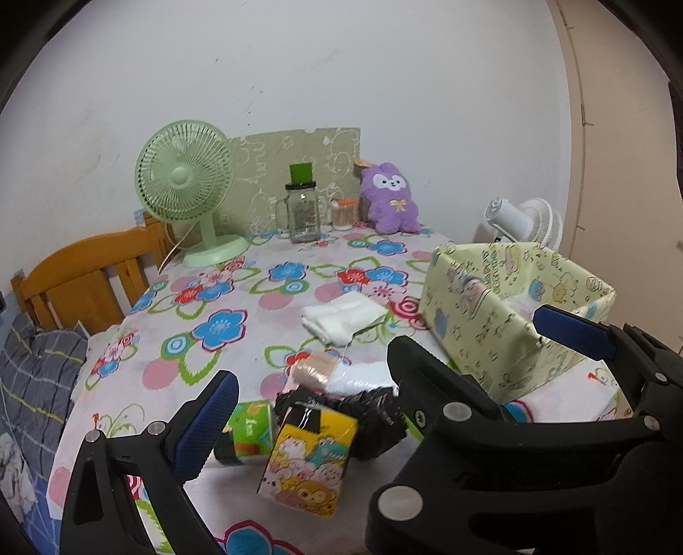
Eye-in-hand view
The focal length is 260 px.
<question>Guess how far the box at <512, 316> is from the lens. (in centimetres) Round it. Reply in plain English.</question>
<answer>About 16 cm.</answer>
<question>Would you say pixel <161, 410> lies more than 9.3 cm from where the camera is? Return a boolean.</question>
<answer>True</answer>
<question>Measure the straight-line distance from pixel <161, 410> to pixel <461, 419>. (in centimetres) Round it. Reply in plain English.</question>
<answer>28 cm or so.</answer>
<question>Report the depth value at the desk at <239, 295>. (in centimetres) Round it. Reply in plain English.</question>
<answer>40 cm or so.</answer>
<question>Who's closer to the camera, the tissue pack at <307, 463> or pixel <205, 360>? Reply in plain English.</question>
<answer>The tissue pack at <307, 463>.</answer>
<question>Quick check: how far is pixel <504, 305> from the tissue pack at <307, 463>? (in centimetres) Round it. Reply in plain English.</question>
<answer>Just about 17 cm.</answer>
